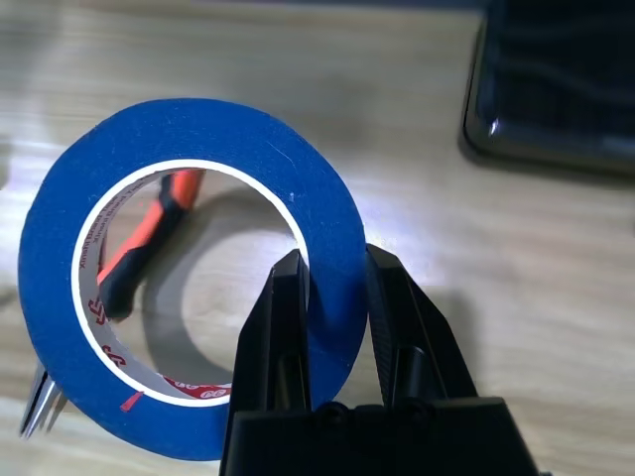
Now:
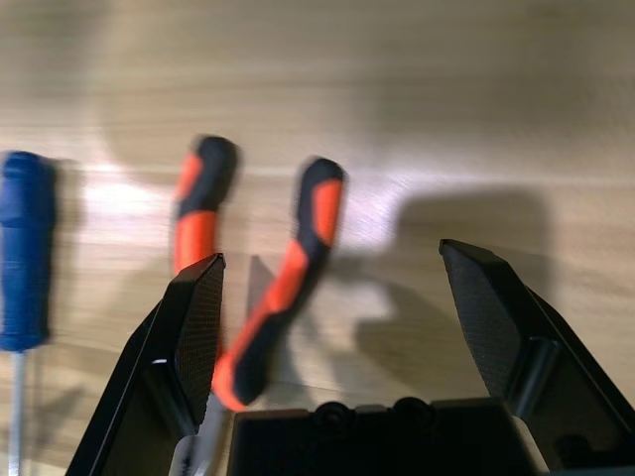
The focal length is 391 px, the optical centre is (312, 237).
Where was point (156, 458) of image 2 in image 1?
on the gripper
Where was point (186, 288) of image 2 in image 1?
on the gripper
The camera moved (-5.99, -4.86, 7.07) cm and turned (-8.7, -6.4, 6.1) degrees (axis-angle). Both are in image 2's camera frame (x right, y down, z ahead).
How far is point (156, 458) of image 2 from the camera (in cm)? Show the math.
In image 1: it moves with the camera, so can't triangulate
Estimated depth ≈ 7.8 cm
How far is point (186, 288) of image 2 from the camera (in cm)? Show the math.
In image 1: it moves with the camera, so can't triangulate
Estimated depth ≈ 9.9 cm
